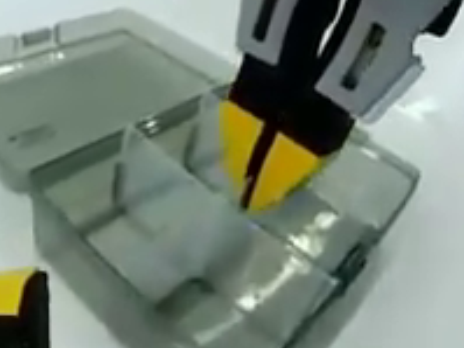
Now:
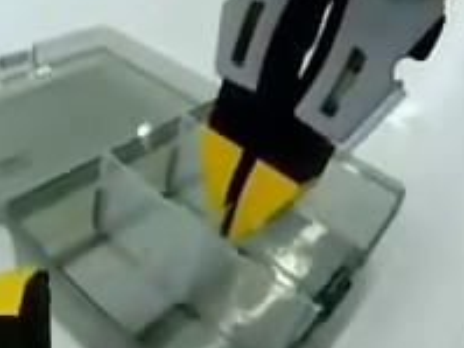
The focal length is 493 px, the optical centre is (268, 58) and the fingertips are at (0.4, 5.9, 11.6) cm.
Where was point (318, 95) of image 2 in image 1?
[338, 69]
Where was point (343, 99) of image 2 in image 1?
[363, 73]
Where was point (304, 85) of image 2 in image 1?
[324, 59]
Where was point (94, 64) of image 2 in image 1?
[115, 45]
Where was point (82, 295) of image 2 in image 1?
[103, 263]
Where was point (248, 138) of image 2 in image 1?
[269, 112]
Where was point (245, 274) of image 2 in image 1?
[262, 249]
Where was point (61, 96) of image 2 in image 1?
[83, 75]
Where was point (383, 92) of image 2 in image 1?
[402, 66]
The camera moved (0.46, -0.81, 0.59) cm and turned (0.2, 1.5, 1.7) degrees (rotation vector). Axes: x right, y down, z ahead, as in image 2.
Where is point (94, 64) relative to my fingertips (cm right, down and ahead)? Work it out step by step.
Match in image 1: (115, 45)
Lens distortion: small
With the camera's turn undone = (115, 45) rotated by (-0.2, -1.5, -1.7) degrees = (100, 51)
Disparity in y = 51 − 64 = -13 px
Pixels from centre = 51 − 58 = -7 px
Depth = (focal length × move down − pixels from centre × move ahead) ÷ disparity = (493 × (-0.81) − (-7) × 0.59) ÷ (-13) = (-399.33 − (-4.13)) ÷ (-13) = -395.2 ÷ (-13) = 30.4 cm
Right of the camera ≈ -11.3 cm
Down from the camera ≈ 0.4 cm
From the fingertips = (right, down, depth) − fingertips = (-11.3, 0.4, 30.4) − (0.4, 5.9, 11.6) = (-11.7, -5.5, 18.8) cm
If I closed now, would that point be between the fingertips? no
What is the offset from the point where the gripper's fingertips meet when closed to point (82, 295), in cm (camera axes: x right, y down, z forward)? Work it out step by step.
Match in image 1: (103, 263)
Lens distortion: too large to triangulate
Depth by eye ≈ 14.1 cm
Right of the camera ≈ -6.2 cm
Down from the camera ≈ 7.8 cm
From the fingertips = (right, down, depth) − fingertips = (-6.2, 7.8, 14.1) − (0.4, 5.9, 11.6) = (-6.6, 1.9, 2.5) cm
If I closed now, would that point be between the fingertips? no
